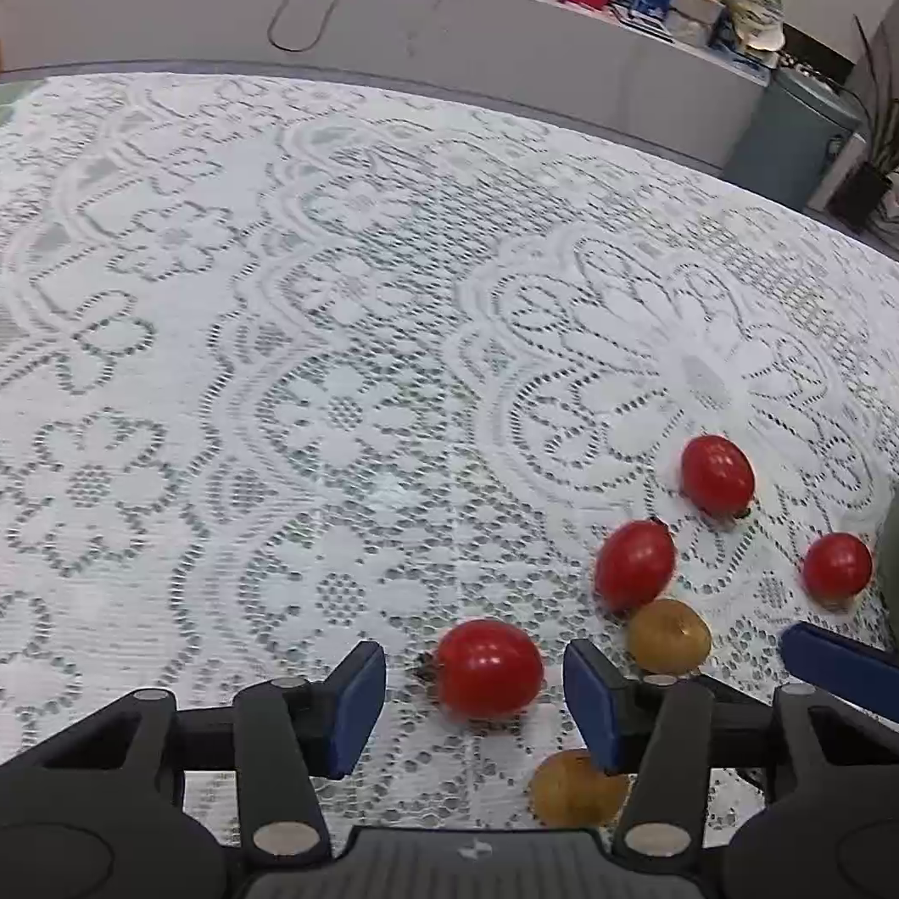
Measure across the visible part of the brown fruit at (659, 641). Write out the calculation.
Actual size ≈ 2.7 cm
Edges: (630, 657), (703, 620)
Size in pixels = √((703 - 630)² + (657 - 620)²) = 82 px
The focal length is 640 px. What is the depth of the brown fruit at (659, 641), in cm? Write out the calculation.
Distance = focal length · actual size / size in pixels = 640 · 2.7 / 82 = 21.1 cm
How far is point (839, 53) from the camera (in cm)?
136.0
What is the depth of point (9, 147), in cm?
27.9
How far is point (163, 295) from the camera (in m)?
0.24
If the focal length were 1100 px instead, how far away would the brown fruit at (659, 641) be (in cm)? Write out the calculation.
Distance = focal length · actual size / size in pixels = 1100 · 2.7 / 82 = 36.2 cm
